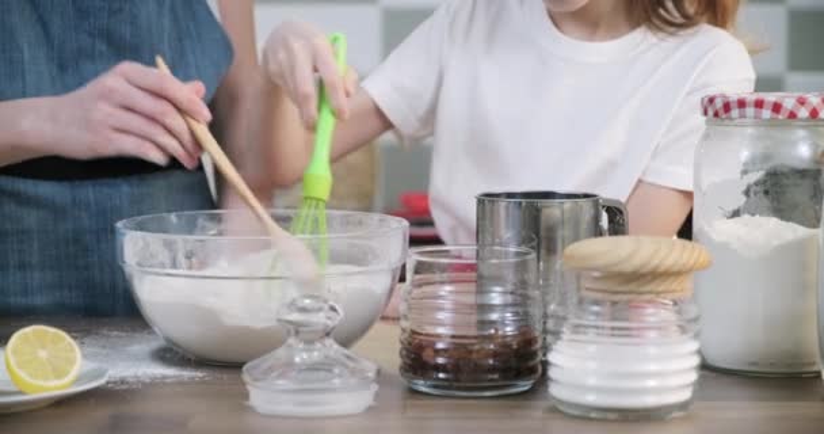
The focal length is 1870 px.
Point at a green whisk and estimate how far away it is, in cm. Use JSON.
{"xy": [320, 166], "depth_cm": 161.2}
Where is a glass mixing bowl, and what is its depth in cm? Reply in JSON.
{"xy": [250, 278], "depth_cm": 157.4}
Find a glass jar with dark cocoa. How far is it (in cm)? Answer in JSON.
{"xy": [470, 320], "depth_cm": 150.1}
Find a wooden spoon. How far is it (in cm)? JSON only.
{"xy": [236, 181], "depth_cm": 161.9}
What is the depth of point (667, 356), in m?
1.438
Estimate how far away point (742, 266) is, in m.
1.578
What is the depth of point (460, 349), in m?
1.486
